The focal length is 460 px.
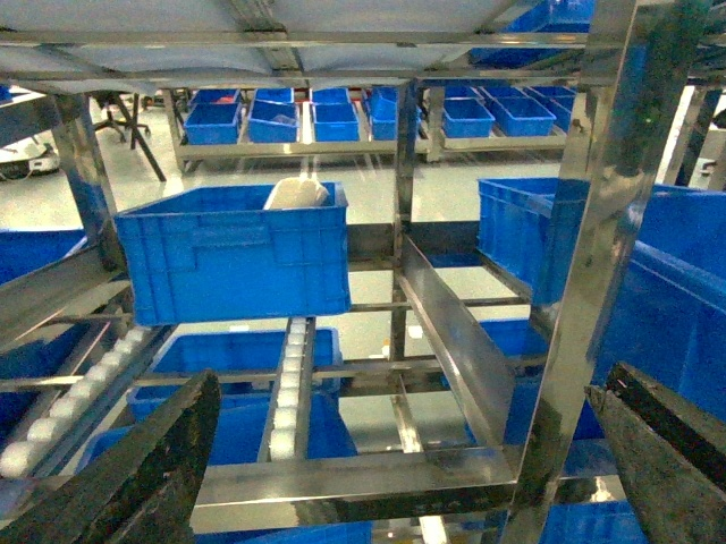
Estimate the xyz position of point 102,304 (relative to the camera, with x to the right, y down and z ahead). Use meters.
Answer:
(-0.550, 0.039, 0.925)

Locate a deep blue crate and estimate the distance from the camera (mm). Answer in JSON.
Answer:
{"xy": [234, 249], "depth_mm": 628}

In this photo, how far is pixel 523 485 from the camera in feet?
1.258

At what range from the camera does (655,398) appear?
3.35 inches

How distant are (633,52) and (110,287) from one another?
1030 millimetres

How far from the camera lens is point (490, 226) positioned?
3.246 ft

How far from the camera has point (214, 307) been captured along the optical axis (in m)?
0.658

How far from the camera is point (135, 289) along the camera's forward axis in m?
0.643

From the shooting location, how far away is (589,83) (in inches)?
9.71

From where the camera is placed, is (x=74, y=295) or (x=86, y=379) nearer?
(x=86, y=379)

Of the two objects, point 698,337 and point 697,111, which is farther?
point 697,111

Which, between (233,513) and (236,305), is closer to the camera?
(233,513)

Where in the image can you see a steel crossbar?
(364, 482)

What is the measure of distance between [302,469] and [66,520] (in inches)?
14.32

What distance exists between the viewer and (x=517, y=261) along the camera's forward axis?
87.6 cm

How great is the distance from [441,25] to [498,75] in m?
0.443

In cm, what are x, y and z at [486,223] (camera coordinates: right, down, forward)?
(24.3, -13.5, 101.9)

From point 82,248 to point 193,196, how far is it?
0.877ft

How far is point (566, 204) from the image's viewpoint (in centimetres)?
27.8
